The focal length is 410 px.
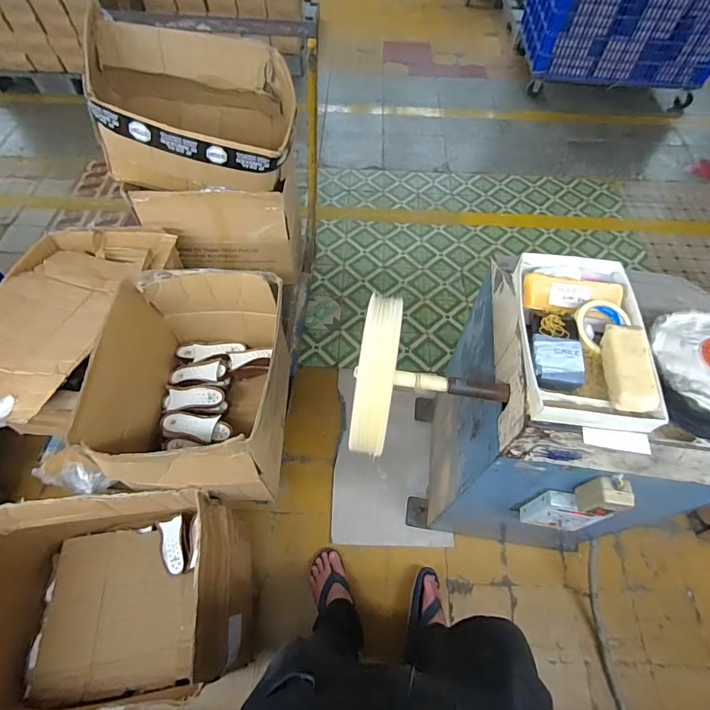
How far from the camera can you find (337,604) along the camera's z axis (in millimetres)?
1309

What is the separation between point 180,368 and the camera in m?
1.325

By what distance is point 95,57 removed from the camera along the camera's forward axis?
1256 mm

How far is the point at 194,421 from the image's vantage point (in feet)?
4.010

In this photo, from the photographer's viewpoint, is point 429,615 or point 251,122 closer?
point 429,615

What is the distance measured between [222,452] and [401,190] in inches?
83.58

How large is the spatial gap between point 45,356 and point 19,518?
1.416ft

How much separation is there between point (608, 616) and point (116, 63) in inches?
95.03

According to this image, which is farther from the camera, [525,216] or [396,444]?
[525,216]

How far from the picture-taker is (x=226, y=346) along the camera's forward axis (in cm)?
140.9

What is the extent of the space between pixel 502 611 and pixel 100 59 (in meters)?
2.189

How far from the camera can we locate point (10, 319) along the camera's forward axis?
1.205 meters

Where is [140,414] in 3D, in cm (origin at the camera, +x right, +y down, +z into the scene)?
(-61.3, 16.9, 118.1)

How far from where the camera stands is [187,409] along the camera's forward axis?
1.262 meters

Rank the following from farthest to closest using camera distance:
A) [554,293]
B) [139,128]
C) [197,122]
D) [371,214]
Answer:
1. [371,214]
2. [197,122]
3. [139,128]
4. [554,293]

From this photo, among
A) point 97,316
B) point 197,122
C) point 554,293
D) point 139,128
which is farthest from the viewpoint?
point 197,122

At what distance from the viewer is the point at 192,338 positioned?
138.0 cm

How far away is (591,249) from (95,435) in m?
2.495

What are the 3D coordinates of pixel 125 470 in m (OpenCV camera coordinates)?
(-0.508, 0.257, 0.917)

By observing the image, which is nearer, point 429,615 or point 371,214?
point 429,615

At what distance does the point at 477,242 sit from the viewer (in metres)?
2.335

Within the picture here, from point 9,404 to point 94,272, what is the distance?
0.528 metres

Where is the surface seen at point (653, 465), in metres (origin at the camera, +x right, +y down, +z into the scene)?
(0.505, 0.186, 0.699)
